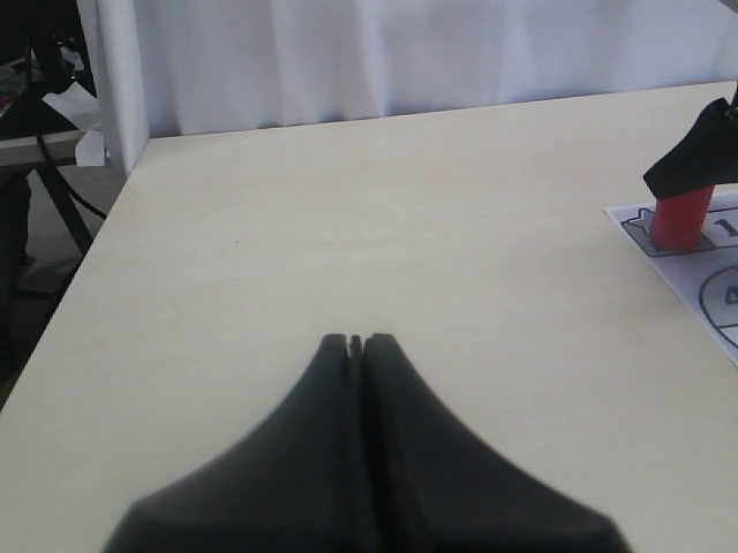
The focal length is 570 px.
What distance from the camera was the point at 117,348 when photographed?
0.40m

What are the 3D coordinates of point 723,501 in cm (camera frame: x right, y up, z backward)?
(16.4, -11.5, -26.3)

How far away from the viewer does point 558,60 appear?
0.66 meters

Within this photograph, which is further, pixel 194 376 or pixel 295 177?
pixel 295 177

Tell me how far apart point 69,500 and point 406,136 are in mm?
463

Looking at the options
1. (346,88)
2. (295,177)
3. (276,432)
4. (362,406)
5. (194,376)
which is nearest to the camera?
(276,432)

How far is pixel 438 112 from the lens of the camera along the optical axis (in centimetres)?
67.5

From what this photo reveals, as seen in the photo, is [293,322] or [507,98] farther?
[507,98]

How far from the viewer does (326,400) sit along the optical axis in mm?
87

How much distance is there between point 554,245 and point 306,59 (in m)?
0.36

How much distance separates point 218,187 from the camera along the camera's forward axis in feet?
1.90

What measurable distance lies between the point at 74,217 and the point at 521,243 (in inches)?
35.61

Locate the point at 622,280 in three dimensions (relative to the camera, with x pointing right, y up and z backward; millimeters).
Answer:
(178, -21, -400)

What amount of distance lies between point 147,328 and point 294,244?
134 millimetres

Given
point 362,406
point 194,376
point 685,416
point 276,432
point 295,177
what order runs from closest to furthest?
point 276,432, point 362,406, point 685,416, point 194,376, point 295,177

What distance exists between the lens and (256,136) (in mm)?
669

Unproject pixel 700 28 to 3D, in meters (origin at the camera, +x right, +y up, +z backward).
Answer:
(0.374, 0.250, -0.643)

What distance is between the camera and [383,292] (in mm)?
418

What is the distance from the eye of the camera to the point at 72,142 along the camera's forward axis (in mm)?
744

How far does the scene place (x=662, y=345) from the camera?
0.35 meters

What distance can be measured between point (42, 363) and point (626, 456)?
372 mm

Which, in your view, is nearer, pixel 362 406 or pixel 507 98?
pixel 362 406

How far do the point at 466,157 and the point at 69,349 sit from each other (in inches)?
15.44
